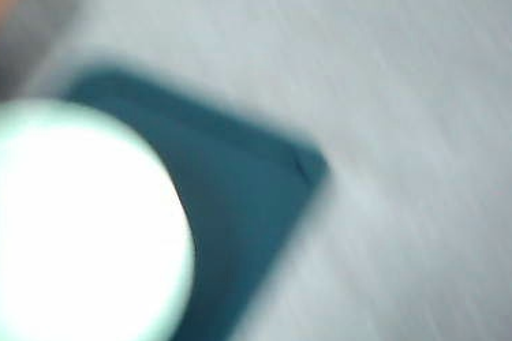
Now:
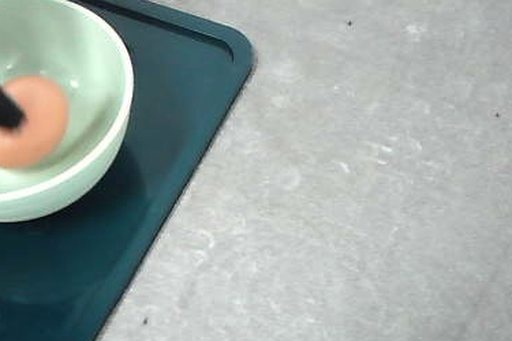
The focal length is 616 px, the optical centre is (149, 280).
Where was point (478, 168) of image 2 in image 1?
out of view
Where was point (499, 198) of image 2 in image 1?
out of view
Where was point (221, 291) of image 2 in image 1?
out of view
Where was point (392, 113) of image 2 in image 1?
[491, 244]
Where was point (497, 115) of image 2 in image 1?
out of view
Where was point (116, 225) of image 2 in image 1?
out of view
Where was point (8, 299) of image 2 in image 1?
out of view
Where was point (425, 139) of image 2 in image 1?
out of view
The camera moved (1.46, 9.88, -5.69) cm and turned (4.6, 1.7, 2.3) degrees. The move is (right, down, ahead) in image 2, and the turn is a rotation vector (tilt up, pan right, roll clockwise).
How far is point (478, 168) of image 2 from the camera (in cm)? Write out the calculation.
In image 1: out of view, so can't triangulate
Depth by eye ≈ 34.5 cm
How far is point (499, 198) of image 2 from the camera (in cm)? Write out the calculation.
In image 1: out of view, so can't triangulate
Depth by eye ≈ 33.6 cm
